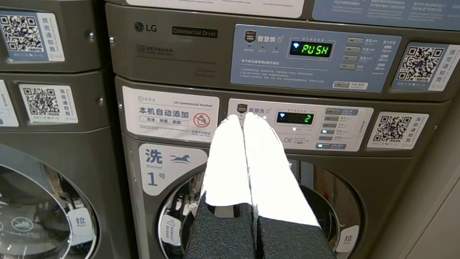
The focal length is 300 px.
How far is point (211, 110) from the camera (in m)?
0.575
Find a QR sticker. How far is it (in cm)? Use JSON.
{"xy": [398, 127], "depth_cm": 59.9}
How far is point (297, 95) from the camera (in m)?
0.551
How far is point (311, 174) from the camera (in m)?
0.664
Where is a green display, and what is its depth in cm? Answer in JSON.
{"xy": [304, 49], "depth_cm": 50.2}
